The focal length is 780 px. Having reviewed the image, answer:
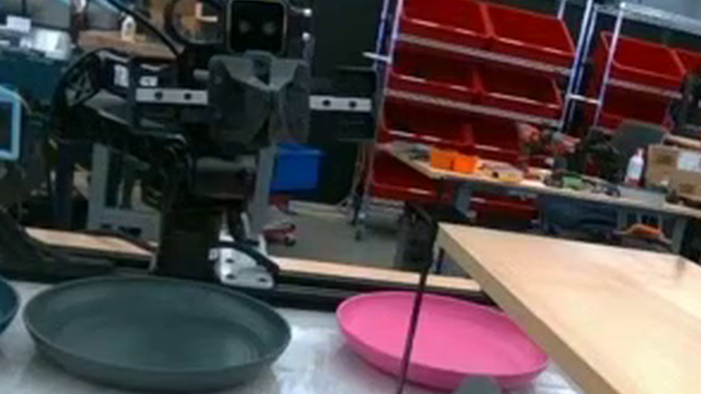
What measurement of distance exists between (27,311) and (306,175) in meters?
3.439

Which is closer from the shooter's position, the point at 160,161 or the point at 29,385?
the point at 29,385

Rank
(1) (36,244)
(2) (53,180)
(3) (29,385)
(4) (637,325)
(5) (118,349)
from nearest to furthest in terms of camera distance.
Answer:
(4) (637,325), (3) (29,385), (5) (118,349), (1) (36,244), (2) (53,180)

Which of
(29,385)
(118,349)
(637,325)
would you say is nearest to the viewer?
(637,325)

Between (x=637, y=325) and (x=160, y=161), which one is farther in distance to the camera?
(x=160, y=161)

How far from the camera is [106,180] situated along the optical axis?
287.9cm

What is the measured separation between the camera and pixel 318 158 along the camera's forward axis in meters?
4.077

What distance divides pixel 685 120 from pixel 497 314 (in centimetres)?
373.1

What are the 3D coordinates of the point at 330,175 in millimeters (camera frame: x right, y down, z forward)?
(-97, -106, 4186)

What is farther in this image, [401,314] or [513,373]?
[401,314]

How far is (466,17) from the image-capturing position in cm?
398.7

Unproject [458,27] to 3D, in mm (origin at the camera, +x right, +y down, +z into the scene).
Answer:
(566, -857, 4007)

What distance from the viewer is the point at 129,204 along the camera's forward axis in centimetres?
304.9

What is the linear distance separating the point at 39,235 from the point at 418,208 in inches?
99.64

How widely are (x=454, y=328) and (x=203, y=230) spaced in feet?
0.832

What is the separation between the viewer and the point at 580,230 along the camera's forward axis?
3.203 metres

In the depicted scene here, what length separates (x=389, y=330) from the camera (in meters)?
0.683

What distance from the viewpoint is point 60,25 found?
2.669 meters

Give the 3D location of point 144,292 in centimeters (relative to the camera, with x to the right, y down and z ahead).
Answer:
(-17.1, 8.1, 65.7)

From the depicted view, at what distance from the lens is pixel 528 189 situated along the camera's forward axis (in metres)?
2.961

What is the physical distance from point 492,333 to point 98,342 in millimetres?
361

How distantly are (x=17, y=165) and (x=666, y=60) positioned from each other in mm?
3453

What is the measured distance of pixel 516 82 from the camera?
4066mm
